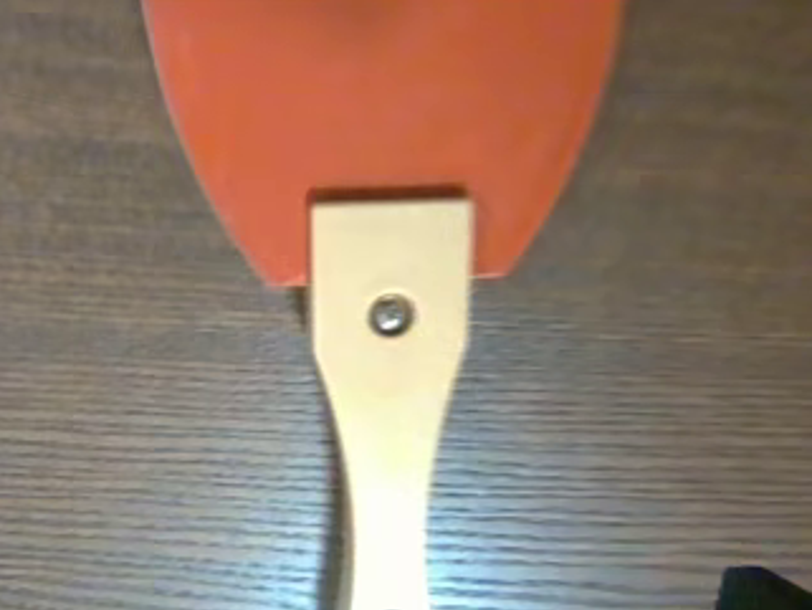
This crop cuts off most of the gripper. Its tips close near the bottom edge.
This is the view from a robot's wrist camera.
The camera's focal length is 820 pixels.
Input: To point my fingers straight at the orange spatula at (385, 54), up or down in my image?
Output: up
Input: Give the lateral move that would center the gripper on the orange spatula at (385, 54).
Output: 1.5 cm to the right
Input: How far away from the viewer does the orange spatula at (385, 54) sit?
Output: ~17.1 cm
